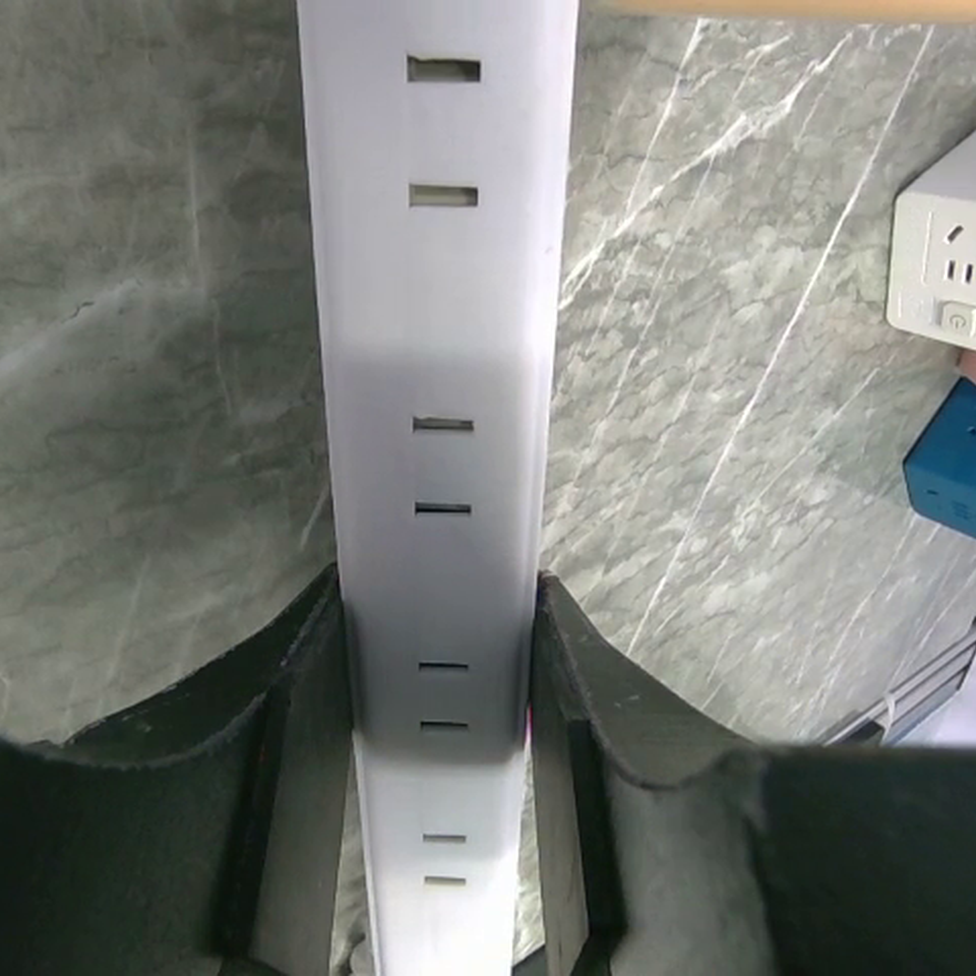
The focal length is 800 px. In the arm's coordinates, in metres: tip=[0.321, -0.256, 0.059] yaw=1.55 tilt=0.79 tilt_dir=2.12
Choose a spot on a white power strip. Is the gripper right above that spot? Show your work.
White power strip: at (436, 100)
Going straight down, the gripper lands at: (320, 493)
Offset right in the image ≈ -0.014 m, after correcting for the viewing angle (in raw pixels, the point is right of the landing spot)
Offset up in the image ≈ 0.084 m
Image right, in the arm's axes = (cos(yaw), sin(yaw)) = (cos(1.55), sin(1.55)) = (0.021, 1.000)
Image up, in the arm's axes = (-sin(yaw), cos(yaw)) = (-1.000, 0.021)
Move = offset right × image right + offset up × image up = -0.014 × (0.021, 1.000) + 0.084 × (-1.000, 0.021) = (-0.084, -0.012) m
Goal = tip + move = (0.321, -0.256) + (-0.084, -0.012) = (0.237, -0.268) m
Length of the move = √((-0.084)² + (-0.012)²) = 0.085 m
Lined up (within 0.02 m)? 0.085 ≥ 0.02, so no
